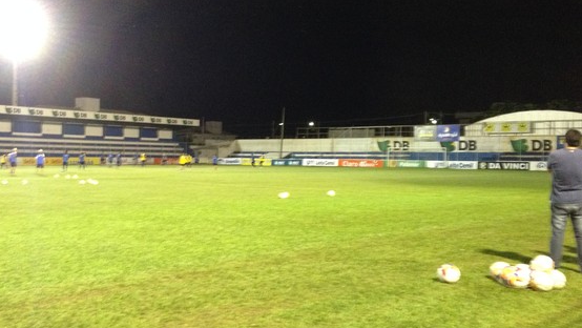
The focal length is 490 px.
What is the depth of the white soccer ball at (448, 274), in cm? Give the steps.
Edge pixels: (436, 273), (461, 273)
True span ~ 31.4 cm
Apparent span = 461 - 436 = 25 px
Depth = focal length * true span / apparent span = 490 * 31.4 / 25 = 615.4 cm
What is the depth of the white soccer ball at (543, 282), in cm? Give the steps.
Edge pixels: (529, 283), (554, 283)
True span ~ 30.3 cm
Apparent span = 554 - 529 = 25 px
Depth = focal length * true span / apparent span = 490 * 30.3 / 25 = 593.9 cm
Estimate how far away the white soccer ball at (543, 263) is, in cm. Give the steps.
Edge pixels: (529, 263), (554, 263)
True span ~ 31.9 cm
Apparent span = 554 - 529 = 25 px
Depth = focal length * true span / apparent span = 490 * 31.9 / 25 = 625.2 cm
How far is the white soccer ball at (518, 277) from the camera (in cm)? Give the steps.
Edge pixels: (501, 276), (530, 276)
True span ~ 35.5 cm
Apparent span = 530 - 501 = 29 px
Depth = focal length * true span / apparent span = 490 * 35.5 / 29 = 599.8 cm
